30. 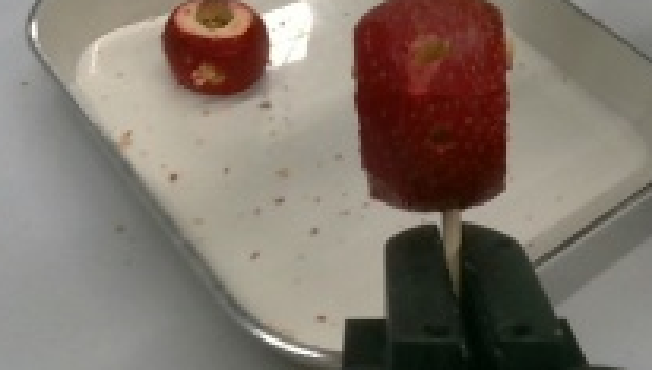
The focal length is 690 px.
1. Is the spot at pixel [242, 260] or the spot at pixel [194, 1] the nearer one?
the spot at pixel [242, 260]
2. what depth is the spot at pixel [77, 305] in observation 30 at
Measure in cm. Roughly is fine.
15 centimeters
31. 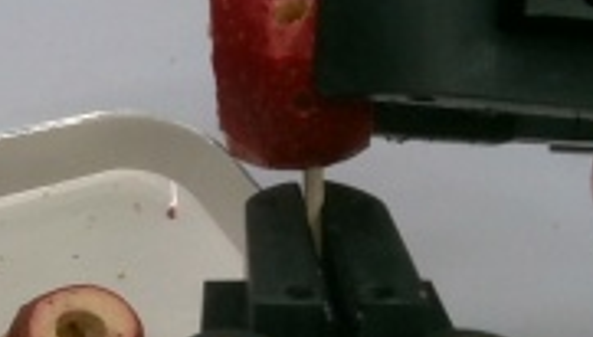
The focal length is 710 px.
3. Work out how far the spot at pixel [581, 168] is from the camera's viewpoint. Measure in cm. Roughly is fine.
32 centimeters
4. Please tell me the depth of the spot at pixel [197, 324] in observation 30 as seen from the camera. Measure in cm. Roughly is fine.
15 centimeters
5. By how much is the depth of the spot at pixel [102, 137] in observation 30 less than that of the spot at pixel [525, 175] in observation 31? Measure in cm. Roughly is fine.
14 centimeters
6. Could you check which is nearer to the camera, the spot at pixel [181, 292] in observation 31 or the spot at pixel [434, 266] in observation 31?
the spot at pixel [181, 292] in observation 31
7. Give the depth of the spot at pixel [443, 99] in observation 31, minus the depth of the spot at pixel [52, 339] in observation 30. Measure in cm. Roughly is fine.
-7 centimeters
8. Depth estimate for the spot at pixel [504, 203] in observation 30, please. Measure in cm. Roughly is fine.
18 centimeters
